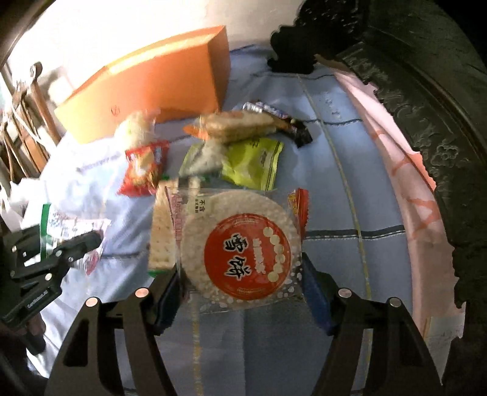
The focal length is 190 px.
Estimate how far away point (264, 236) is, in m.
0.089
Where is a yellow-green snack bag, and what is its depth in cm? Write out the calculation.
Position in the image: (251, 164)
Endpoints: (226, 155), (276, 167)
Span in the image = √((276 − 226)² + (167 − 155)²) = 51 px
Real span ≈ 5.2 cm
Depth = focal length × real span / span in the image = 190 × 5.2 / 51 = 19.4 cm
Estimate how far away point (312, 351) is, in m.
0.100
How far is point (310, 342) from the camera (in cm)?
10.5
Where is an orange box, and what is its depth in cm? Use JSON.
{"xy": [180, 75], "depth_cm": 19.6}
